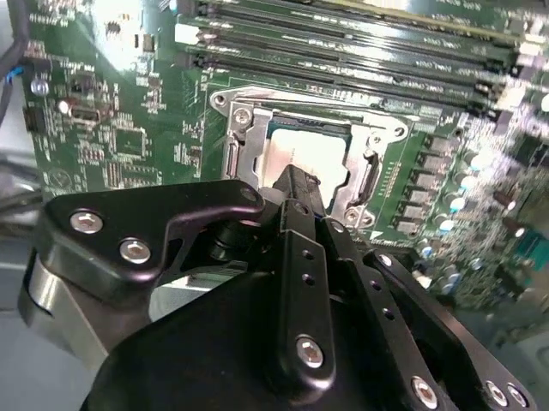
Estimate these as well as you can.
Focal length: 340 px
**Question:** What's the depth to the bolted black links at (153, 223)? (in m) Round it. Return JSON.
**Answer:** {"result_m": 0.08}

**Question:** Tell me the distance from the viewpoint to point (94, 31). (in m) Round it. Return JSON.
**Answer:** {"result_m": 0.16}

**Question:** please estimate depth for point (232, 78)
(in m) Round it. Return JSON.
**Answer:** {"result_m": 0.17}

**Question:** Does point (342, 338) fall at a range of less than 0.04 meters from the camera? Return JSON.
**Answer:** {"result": false}

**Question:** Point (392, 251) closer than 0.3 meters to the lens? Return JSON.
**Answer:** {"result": true}

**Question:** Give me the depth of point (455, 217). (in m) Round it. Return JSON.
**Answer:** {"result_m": 0.21}

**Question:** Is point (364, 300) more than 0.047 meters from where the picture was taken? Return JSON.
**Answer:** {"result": true}

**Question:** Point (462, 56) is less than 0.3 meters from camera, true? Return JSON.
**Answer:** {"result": true}

